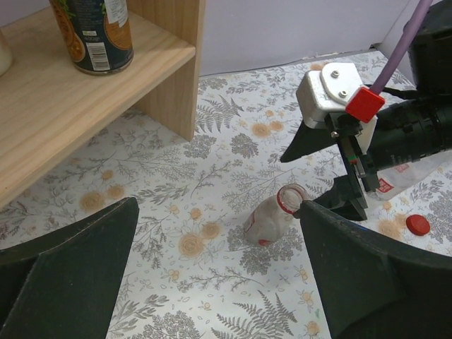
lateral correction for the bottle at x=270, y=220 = right
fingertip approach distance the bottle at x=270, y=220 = 11 cm
